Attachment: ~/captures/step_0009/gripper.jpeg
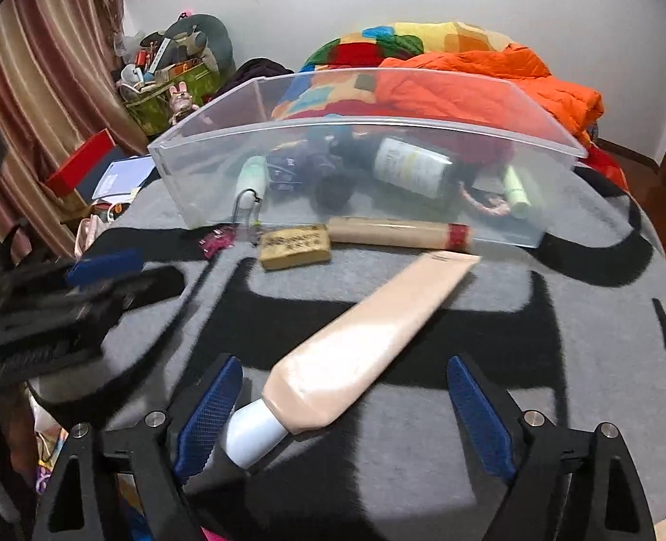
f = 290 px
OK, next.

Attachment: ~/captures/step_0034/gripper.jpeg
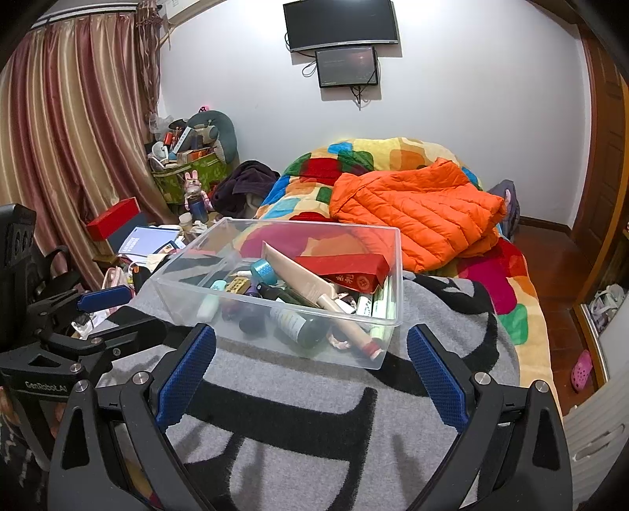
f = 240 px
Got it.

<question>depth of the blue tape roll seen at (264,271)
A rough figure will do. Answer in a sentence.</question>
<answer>Along the camera's viewing axis, the blue tape roll seen at (264,271) is 30 centimeters out.</answer>
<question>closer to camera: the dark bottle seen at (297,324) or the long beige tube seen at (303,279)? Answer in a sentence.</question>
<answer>Weighing the dark bottle seen at (297,324) against the long beige tube seen at (303,279) for camera distance, the nearer is the dark bottle.</answer>
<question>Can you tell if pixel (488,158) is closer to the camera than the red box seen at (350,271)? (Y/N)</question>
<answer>N</answer>
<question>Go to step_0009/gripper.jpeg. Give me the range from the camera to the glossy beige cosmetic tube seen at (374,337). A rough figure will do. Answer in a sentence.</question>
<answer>The range from the camera to the glossy beige cosmetic tube seen at (374,337) is 12 centimeters.</answer>
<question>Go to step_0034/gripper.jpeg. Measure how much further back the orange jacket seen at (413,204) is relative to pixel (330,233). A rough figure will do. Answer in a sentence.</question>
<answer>The front-to-back separation from pixel (330,233) back to the orange jacket seen at (413,204) is 21 centimeters.</answer>
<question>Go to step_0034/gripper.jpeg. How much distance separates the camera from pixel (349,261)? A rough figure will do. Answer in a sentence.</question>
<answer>In camera coordinates, pixel (349,261) has a depth of 29 centimeters.</answer>
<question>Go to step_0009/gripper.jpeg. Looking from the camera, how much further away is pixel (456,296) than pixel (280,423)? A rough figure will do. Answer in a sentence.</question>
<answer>From the viewpoint, pixel (456,296) is farther than pixel (280,423) by approximately 4 centimeters.</answer>
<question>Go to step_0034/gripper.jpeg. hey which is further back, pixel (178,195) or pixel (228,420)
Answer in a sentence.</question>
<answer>Seen from the camera, of pixel (178,195) and pixel (228,420) the further one is pixel (178,195).</answer>
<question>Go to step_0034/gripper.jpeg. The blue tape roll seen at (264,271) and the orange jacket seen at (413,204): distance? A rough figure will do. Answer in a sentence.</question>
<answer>The Euclidean distance from the blue tape roll seen at (264,271) to the orange jacket seen at (413,204) measures 41 centimeters.</answer>
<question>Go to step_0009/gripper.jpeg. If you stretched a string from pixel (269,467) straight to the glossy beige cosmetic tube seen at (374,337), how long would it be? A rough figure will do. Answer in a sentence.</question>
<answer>Pixel (269,467) and the glossy beige cosmetic tube seen at (374,337) are 7 centimeters apart.</answer>
